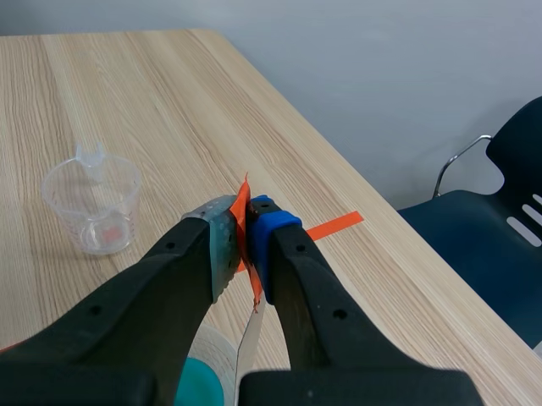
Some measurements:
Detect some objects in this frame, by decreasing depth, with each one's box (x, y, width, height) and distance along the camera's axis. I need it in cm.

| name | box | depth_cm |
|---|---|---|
| dark blue chair | [400, 97, 142, 251] | 93.1 |
| orange tape strip | [237, 211, 127, 61] | 47.0 |
| clear plastic cup | [41, 144, 100, 111] | 43.7 |
| teal round container | [174, 358, 50, 48] | 29.8 |

